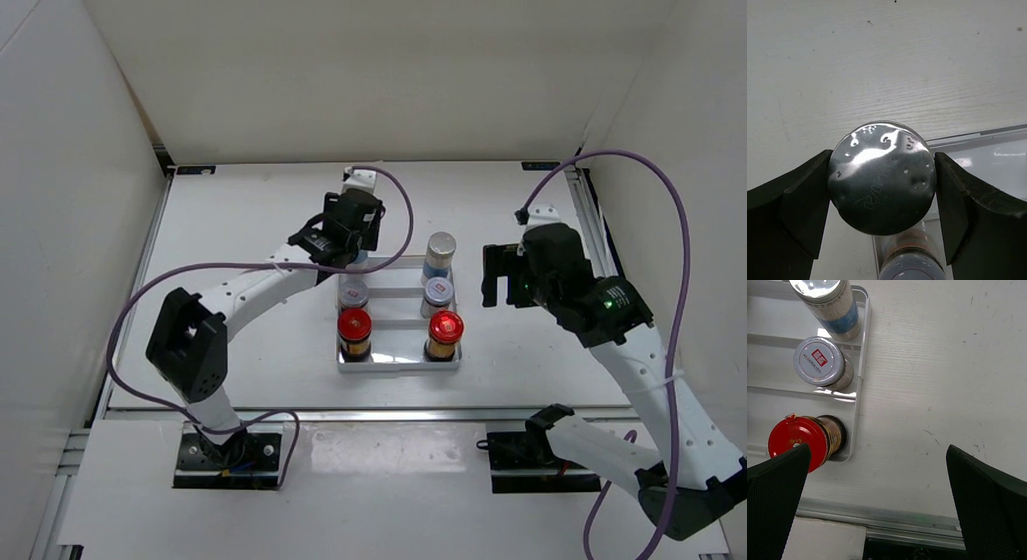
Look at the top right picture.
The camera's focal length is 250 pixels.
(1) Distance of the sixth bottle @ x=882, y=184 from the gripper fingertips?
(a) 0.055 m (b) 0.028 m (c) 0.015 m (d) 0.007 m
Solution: (b)
